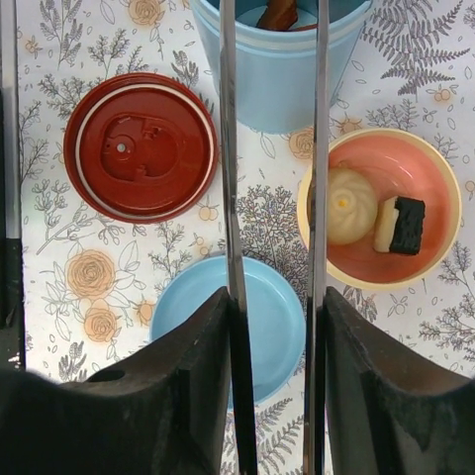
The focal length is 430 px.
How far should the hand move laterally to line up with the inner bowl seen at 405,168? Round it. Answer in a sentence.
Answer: Lining my fingers up with the inner bowl seen at 405,168 takes a sideways move of 10 cm right.
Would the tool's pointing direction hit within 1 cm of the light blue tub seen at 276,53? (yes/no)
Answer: No.
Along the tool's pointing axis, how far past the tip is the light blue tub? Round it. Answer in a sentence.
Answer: Counting only the direction the gripper points, the light blue tub is ahead of the jaw tips by 13 cm.
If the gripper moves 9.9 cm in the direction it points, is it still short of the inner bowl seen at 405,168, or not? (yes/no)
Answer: Yes.
